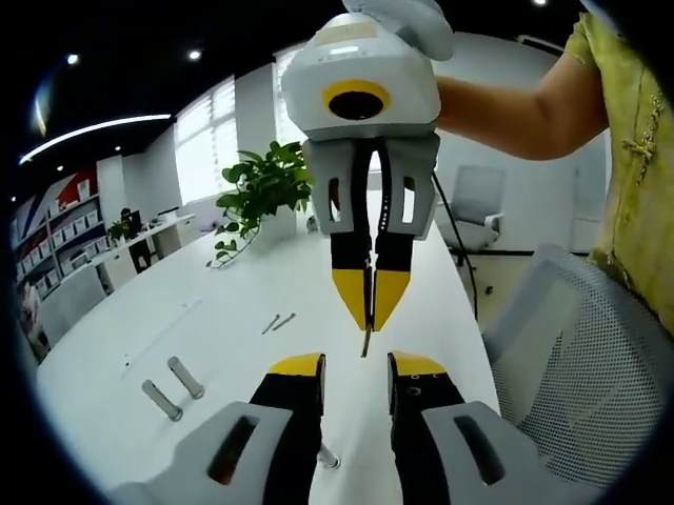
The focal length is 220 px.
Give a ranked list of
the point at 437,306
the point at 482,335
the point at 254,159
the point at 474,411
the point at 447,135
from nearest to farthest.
the point at 474,411
the point at 482,335
the point at 437,306
the point at 254,159
the point at 447,135

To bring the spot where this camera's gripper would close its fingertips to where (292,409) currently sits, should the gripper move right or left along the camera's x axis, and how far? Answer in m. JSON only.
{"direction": "left", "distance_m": 0.024}

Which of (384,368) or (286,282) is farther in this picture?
(286,282)

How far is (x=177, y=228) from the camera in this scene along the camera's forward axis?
2249 mm

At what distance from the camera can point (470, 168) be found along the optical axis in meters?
1.530

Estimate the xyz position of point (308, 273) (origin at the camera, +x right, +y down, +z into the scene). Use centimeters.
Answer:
(-10.7, 4.0, 51.6)

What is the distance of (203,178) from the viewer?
2.804 metres

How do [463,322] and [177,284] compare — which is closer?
[463,322]

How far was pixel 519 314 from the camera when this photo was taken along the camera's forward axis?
0.223m

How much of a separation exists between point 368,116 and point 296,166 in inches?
26.42

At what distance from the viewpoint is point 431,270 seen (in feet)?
1.519

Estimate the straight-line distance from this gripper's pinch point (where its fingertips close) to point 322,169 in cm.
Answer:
11.5

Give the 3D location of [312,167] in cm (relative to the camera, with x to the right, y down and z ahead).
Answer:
(-2.6, -5.6, 13.1)

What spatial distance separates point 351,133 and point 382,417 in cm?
25.1

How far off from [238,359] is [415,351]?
0.254 metres

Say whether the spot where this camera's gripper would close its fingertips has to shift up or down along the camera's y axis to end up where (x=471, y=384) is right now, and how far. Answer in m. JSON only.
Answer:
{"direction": "down", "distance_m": 0.092}

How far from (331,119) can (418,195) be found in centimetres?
6.4

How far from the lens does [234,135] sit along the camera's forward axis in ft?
7.909

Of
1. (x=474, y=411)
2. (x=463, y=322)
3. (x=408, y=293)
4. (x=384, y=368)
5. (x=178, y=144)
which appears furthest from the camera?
(x=178, y=144)

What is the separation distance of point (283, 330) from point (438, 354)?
0.775 ft

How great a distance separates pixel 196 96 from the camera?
7.237ft

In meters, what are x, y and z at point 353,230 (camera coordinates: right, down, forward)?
(0.000, -0.015, 0.133)

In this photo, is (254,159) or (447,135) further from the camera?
(447,135)

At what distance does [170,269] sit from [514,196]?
8.898 ft

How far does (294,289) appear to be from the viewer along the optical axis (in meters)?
0.452

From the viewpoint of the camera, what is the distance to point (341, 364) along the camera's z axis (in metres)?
0.262

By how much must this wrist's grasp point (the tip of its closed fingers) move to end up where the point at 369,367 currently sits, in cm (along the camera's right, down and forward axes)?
(1.6, 8.1, 13.8)
